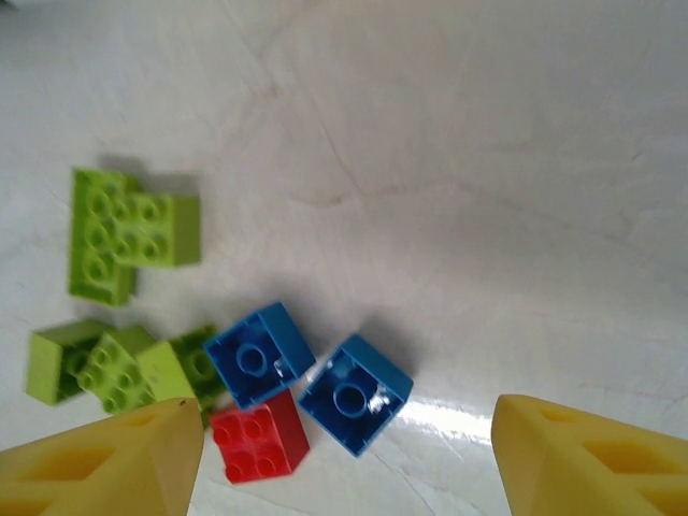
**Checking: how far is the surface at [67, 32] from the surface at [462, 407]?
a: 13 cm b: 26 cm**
b: 26 cm

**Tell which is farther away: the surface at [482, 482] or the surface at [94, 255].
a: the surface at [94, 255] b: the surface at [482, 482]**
a: the surface at [94, 255]

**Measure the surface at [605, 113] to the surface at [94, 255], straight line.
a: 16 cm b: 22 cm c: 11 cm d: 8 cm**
b: 22 cm

